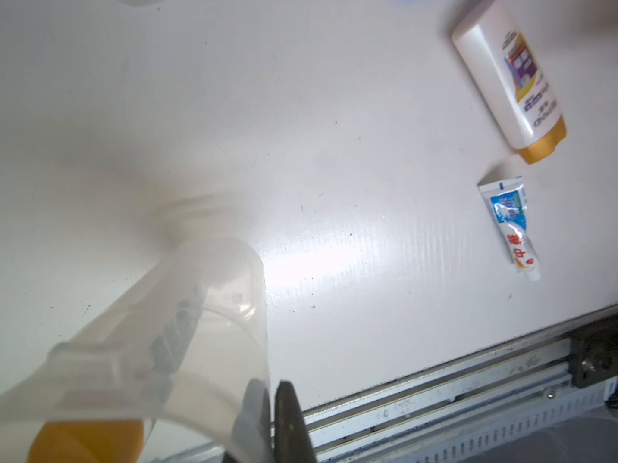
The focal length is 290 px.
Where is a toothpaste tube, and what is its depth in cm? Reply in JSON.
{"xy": [503, 193], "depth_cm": 24.2}
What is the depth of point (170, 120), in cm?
19.4
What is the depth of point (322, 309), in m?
0.251
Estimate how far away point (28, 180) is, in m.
0.189
